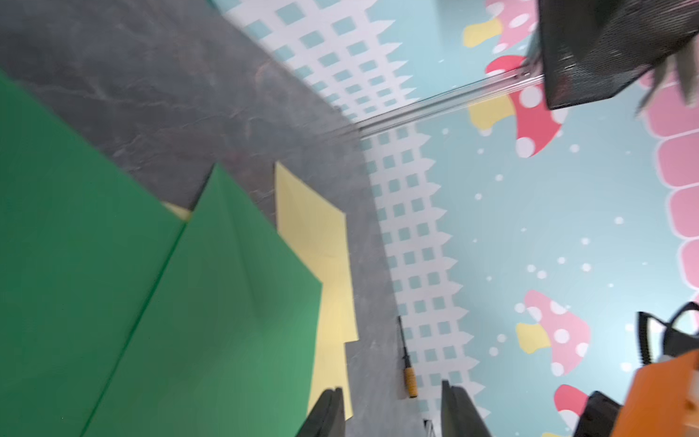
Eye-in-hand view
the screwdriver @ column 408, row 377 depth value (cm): 64.8
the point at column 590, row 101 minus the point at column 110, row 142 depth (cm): 17.7
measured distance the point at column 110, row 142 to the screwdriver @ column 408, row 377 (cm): 62.8
